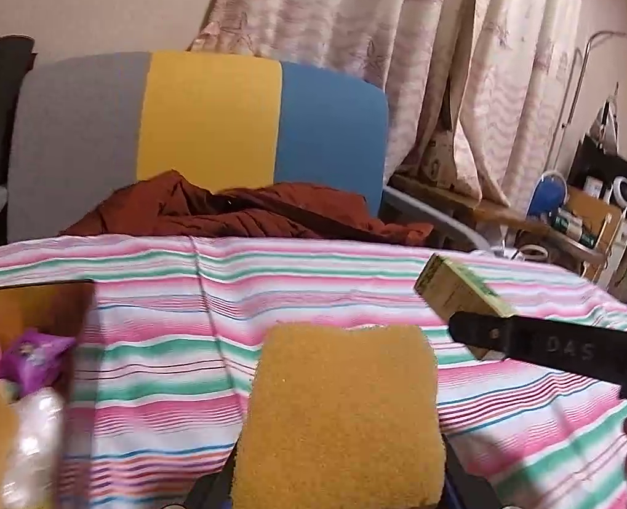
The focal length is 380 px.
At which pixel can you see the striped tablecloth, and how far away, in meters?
(288,304), 0.352 meters

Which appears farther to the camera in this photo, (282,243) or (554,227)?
(554,227)

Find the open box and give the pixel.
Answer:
(11,295)

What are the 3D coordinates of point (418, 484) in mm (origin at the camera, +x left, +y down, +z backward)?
(-25, 54, -74)

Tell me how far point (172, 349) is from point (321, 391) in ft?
0.641

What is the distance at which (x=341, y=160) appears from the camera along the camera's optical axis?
1145mm

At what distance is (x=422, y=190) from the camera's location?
4.402 ft

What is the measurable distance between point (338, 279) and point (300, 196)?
30.4 cm

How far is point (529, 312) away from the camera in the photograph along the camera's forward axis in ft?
1.549

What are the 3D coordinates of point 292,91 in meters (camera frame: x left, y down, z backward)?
(0.067, -0.489, -1.048)

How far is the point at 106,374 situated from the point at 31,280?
0.200m

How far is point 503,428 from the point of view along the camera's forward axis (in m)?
0.229

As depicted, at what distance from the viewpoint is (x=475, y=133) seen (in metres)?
1.373

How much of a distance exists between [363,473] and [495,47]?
169.0 cm

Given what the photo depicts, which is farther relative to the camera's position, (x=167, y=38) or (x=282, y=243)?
(x=167, y=38)

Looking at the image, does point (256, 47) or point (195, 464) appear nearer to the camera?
point (195, 464)

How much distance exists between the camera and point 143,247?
42.4 centimetres

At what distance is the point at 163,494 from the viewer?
0.477 ft

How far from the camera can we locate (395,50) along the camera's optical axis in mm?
1220
